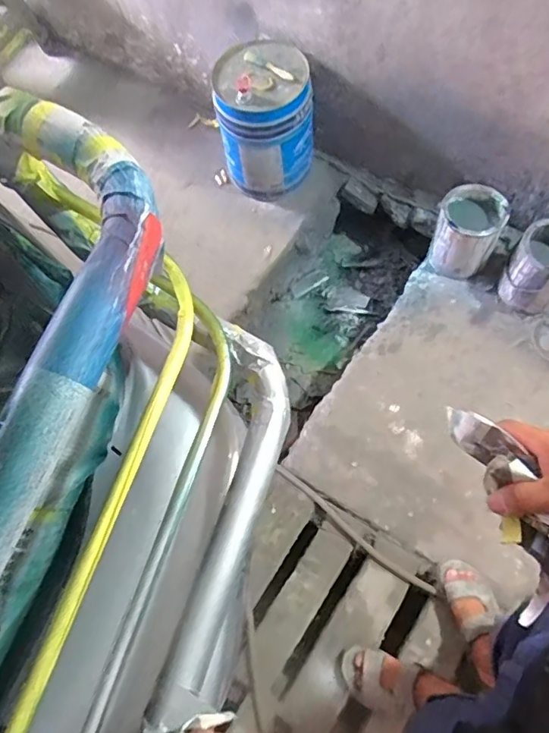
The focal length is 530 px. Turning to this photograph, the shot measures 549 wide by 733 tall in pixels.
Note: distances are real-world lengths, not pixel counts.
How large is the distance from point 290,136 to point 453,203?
507 millimetres

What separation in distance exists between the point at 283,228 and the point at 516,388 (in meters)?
0.891

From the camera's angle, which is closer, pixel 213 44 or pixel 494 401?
pixel 494 401

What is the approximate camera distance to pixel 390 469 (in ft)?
4.406

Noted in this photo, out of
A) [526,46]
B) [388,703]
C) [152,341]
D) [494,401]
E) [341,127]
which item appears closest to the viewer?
[152,341]

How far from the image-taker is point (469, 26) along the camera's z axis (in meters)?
1.201

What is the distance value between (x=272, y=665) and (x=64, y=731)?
82.6cm

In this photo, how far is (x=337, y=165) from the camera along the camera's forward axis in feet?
5.894

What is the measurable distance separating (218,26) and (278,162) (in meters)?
0.468

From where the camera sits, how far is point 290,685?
47.22 inches

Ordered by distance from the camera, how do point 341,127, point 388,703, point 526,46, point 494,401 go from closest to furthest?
point 388,703 → point 526,46 → point 494,401 → point 341,127

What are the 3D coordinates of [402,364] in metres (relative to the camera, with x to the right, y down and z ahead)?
(0.344, -0.005, 1.416)

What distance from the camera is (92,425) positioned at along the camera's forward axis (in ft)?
1.547

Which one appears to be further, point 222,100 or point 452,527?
point 222,100

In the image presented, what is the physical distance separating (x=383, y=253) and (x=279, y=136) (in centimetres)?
62.6

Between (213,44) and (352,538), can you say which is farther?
(213,44)

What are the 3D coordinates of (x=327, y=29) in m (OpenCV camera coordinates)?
(0.140, -0.892, 1.397)

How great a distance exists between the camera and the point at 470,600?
116.0 cm

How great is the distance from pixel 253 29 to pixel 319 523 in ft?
4.667

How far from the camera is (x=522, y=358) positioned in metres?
1.490

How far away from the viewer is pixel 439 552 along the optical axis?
126.6 cm

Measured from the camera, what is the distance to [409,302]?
1.617 m

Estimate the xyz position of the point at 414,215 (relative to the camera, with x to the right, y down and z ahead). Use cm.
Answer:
(47.7, -51.6, 179.6)
